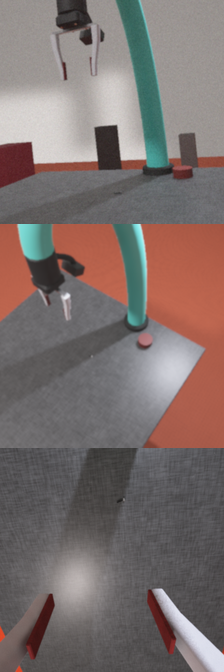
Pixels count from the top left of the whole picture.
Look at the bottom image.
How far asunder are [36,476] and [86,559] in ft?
0.660

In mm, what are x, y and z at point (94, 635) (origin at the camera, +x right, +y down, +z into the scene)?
(-56, 234, 491)

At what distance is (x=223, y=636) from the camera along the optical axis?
522mm

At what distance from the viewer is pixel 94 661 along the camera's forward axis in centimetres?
53.9

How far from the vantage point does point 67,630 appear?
0.475m

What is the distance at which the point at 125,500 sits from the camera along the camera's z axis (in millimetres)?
336

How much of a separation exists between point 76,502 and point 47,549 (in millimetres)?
129

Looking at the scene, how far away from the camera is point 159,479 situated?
0.324 m

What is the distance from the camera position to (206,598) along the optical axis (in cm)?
45.6

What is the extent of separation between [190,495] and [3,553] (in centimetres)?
43.4

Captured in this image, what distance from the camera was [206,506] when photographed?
0.353 meters

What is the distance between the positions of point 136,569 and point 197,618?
0.252 meters

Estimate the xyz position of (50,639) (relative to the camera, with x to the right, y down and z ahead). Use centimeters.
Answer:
(-19.3, 24.8, 48.7)

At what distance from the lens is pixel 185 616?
47.9 cm

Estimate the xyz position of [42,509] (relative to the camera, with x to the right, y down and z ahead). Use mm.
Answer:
(-148, -108, 330)

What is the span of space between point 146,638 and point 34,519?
46.3cm

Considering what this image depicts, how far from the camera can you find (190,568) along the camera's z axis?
0.413 m

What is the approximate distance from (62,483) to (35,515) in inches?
3.51
